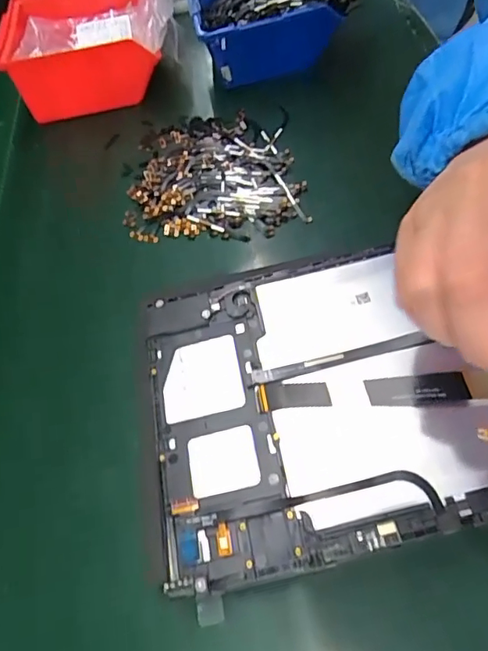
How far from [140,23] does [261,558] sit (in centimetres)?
42.9

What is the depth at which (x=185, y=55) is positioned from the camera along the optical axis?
44.0 centimetres

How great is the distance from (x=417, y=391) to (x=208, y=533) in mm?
118

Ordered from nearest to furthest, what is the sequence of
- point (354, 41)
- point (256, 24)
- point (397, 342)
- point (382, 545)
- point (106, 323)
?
1. point (382, 545)
2. point (397, 342)
3. point (256, 24)
4. point (106, 323)
5. point (354, 41)

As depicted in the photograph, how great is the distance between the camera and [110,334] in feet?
1.524

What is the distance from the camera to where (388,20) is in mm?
549

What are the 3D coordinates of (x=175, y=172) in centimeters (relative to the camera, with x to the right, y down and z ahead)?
(-5.4, -12.1, 39.0)

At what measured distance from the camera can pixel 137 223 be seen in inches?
14.71

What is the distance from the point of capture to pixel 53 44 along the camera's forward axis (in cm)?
43.6

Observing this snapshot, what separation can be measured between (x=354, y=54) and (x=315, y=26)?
201 mm

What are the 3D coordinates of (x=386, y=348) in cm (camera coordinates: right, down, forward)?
(7.5, 1.1, 26.8)

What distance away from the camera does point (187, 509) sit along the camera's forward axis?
9.58 inches

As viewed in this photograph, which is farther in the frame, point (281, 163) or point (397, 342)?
point (281, 163)

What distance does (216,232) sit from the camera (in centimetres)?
35.9

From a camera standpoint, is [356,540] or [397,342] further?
[397,342]

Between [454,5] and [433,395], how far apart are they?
79.5cm

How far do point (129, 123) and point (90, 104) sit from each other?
3.6 cm

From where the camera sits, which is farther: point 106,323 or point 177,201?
point 106,323

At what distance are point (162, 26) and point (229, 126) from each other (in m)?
0.096

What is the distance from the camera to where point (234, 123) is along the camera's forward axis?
408 millimetres

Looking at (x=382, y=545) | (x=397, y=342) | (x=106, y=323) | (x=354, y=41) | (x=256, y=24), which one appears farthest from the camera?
(x=354, y=41)

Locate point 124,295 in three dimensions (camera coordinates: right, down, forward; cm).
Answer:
(-10.9, -2.8, 46.3)

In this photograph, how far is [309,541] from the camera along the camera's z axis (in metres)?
0.230
